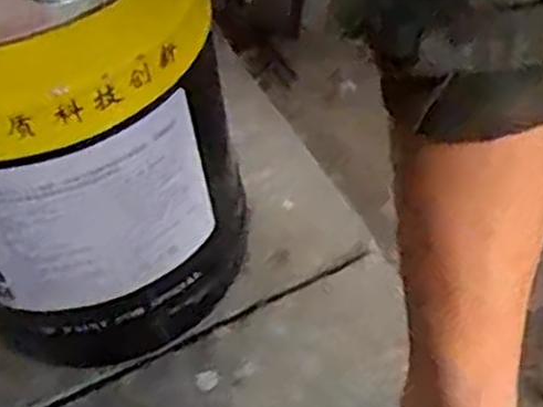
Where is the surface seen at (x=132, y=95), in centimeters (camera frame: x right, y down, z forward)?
(-8.8, -6.8, 51.3)

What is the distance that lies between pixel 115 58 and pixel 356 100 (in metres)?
0.486

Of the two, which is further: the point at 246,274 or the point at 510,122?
the point at 246,274

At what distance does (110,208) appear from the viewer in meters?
0.566

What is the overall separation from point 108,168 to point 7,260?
0.358 ft

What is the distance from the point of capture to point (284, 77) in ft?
3.130

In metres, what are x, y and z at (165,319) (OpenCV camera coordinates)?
(-0.085, 0.092, 0.671)

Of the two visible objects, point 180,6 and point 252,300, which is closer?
point 180,6

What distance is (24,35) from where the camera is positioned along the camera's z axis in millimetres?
449

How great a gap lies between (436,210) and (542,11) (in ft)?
0.283

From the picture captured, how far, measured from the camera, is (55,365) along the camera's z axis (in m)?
0.680

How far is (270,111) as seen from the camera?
81.3 centimetres

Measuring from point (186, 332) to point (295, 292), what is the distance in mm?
99

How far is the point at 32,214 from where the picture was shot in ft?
1.794

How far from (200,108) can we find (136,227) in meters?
0.098

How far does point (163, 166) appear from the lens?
0.574 metres

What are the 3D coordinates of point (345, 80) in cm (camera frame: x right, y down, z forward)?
(8.6, -14.4, 93.9)

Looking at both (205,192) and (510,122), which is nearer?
(510,122)

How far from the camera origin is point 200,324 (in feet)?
2.302

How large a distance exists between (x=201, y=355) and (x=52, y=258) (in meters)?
0.169

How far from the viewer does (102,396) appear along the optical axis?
67.6 centimetres

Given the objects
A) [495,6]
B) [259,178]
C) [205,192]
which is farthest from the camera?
[259,178]

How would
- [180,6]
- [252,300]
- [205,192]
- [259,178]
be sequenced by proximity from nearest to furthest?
[180,6] < [205,192] < [252,300] < [259,178]
